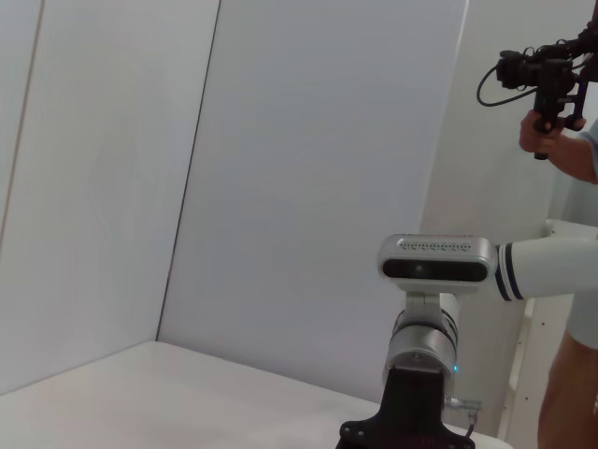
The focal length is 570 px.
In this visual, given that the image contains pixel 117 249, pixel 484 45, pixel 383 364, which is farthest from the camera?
pixel 484 45

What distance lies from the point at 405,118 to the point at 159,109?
38.9cm

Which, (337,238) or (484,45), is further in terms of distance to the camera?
(484,45)

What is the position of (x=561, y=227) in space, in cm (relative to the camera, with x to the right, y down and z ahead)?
(88.3, 0.2, 189.3)

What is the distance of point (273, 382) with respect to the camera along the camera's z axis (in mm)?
879

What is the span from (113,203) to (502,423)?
1642 mm

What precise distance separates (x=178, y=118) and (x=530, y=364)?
153.3 cm

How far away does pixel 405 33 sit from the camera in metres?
0.920

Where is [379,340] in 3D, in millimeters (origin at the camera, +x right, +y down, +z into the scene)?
(141, 183, 922)

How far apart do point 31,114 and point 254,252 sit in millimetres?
449

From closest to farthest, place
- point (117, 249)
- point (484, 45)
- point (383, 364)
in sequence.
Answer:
point (117, 249)
point (383, 364)
point (484, 45)

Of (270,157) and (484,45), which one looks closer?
(270,157)

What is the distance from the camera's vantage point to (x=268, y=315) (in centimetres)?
94.2

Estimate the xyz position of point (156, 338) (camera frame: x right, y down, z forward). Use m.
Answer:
(-0.233, 0.190, 0.978)

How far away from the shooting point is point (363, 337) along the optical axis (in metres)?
0.923

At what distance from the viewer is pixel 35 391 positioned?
675 mm

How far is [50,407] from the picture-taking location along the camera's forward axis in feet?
2.113

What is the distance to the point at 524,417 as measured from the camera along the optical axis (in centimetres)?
191.0

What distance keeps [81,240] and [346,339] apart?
17.34 inches

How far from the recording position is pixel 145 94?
30.99 inches

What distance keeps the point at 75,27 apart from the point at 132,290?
0.394 metres

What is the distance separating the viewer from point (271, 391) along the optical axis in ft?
2.739
